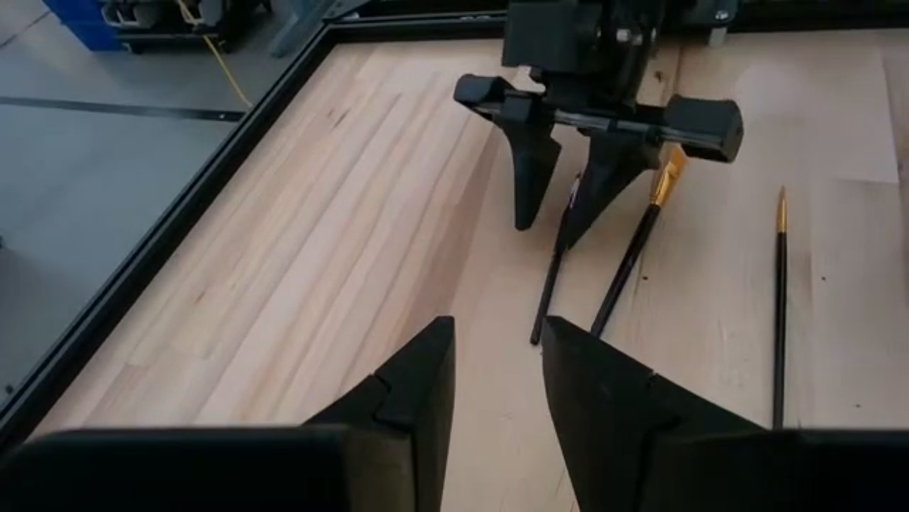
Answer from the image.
[INFO] fingertips to the thin dark paintbrush at (673,168) (millimeters): 272
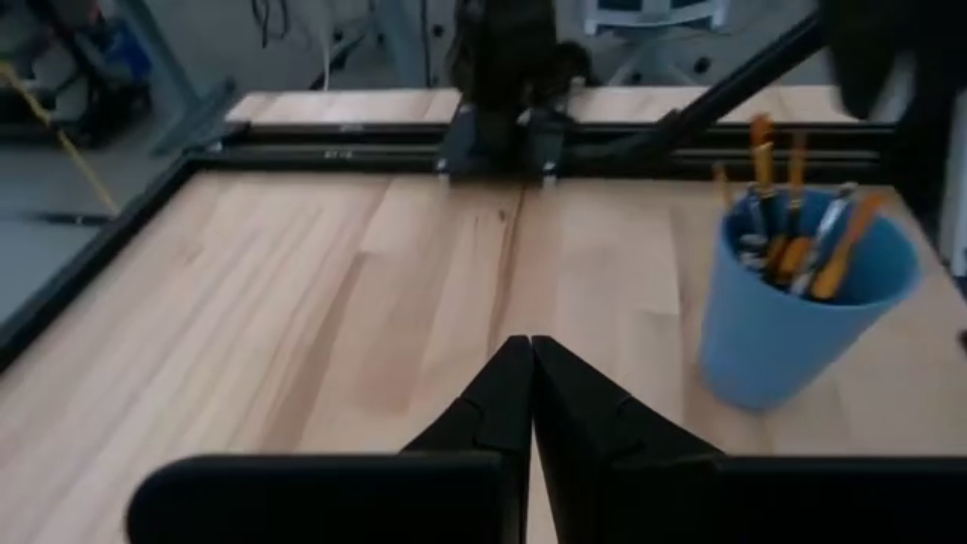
[INFO] fingertips to the paintbrush at (827,281) (millimeters): 162
